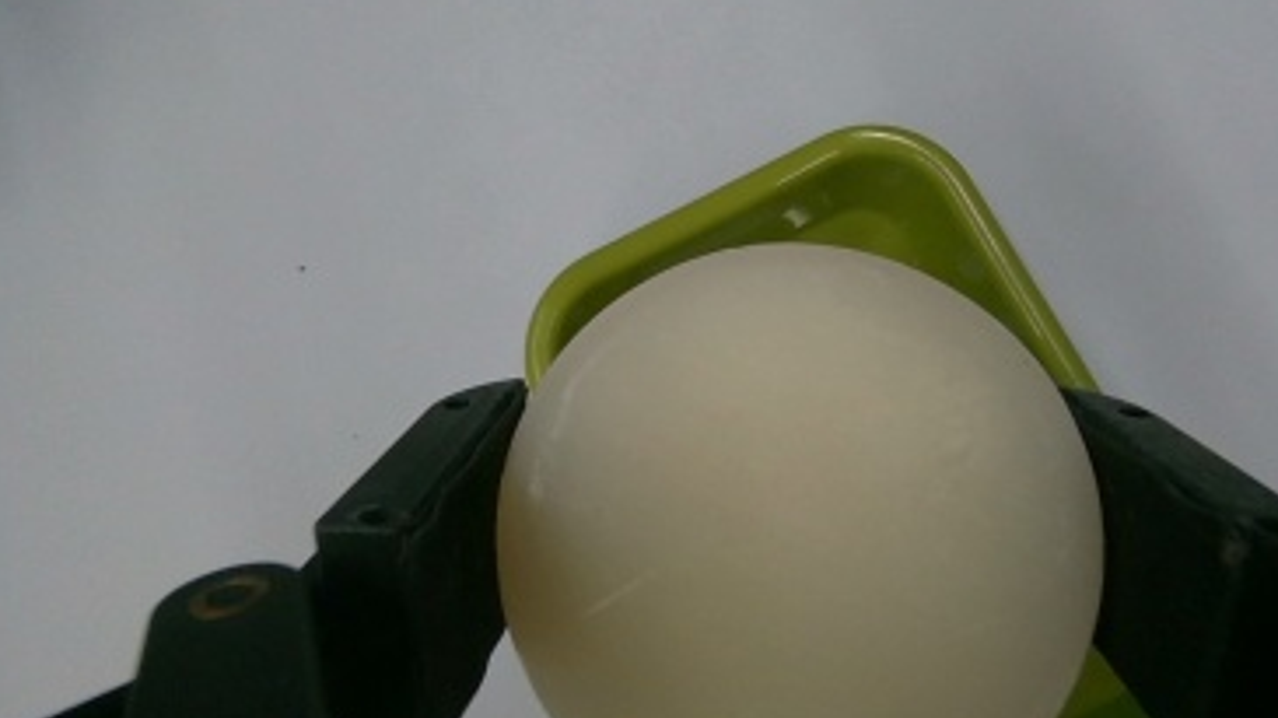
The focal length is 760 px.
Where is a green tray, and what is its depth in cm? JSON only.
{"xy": [870, 190], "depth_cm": 15.2}
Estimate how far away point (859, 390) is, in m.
0.073
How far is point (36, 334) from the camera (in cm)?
19.2
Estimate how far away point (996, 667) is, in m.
0.073
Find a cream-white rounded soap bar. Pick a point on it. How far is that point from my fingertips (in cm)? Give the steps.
Where the fingertips would meet: at (765, 429), depth: about 11.2 cm
Cream-white rounded soap bar: at (803, 541), depth: about 7.2 cm
Forward = object depth - fingertip depth = 7.2 - 11.2 = -4.0 cm
Right of the fingertips: about 0.0 cm
Down from the fingertips: about 0.8 cm
Straight-line distance = sqrt(forward^2 + right^2 + down^2) = sqrt((-4.0)^2 + 0.0^2 + 0.8^2) = 4.1 cm
